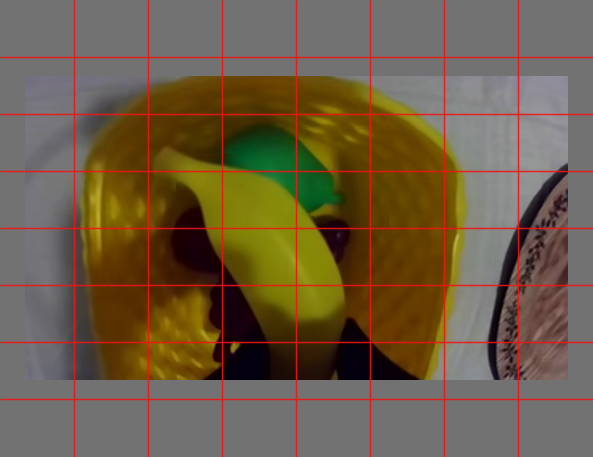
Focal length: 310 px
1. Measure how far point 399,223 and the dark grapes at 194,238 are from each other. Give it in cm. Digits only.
12.3
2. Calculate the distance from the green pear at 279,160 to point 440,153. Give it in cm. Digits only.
8.2
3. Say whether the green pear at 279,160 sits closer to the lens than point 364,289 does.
Yes.
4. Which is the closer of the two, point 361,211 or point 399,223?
point 399,223
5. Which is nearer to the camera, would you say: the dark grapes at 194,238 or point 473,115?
dark grapes at 194,238
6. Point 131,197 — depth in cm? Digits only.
15.5
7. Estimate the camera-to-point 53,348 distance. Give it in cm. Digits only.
26.9
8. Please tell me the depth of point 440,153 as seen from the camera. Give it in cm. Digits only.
12.5
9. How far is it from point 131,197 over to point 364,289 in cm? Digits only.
16.0
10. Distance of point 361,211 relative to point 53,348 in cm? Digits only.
37.1
